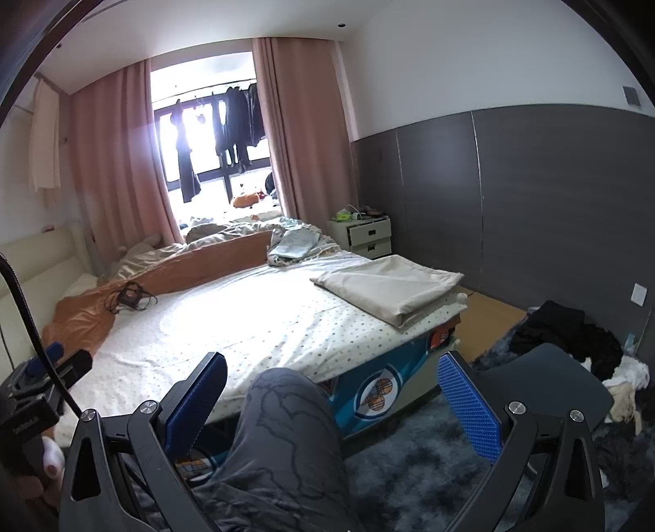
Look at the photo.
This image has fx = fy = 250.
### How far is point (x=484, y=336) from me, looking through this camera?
42.5in

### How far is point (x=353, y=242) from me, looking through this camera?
77.4in

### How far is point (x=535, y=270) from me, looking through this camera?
41.1in

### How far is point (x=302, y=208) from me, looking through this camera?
81.9in

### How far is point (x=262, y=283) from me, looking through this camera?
41.2in

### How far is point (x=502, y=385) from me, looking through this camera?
25.5in

